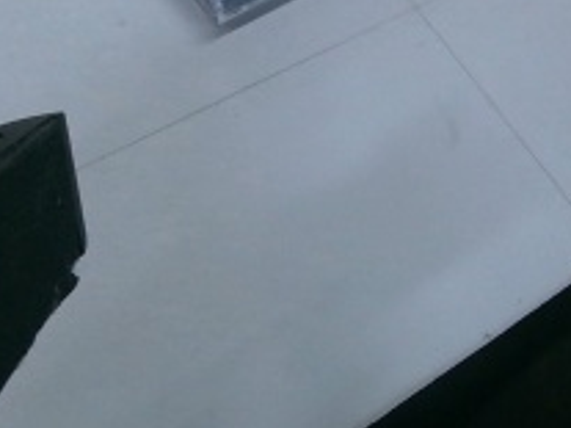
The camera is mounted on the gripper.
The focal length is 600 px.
The image puts the point at (442, 136) at a depth of 0.192 metres.
The image puts the point at (382, 238) at a depth of 0.180 metres.
Measured from the camera, the point at (415, 307) is 0.173 metres away.
